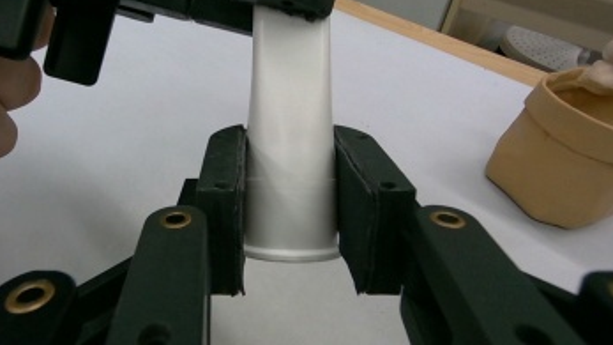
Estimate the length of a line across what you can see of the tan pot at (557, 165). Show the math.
True span ~ 8.6 cm
Edge pixels: (538, 218), (604, 95)
Apparent span = sqrt((604 - 538)**2 + (218 - 95)**2) = 140 px
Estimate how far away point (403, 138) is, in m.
0.291
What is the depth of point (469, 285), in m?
0.052
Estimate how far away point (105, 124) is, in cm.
28.4
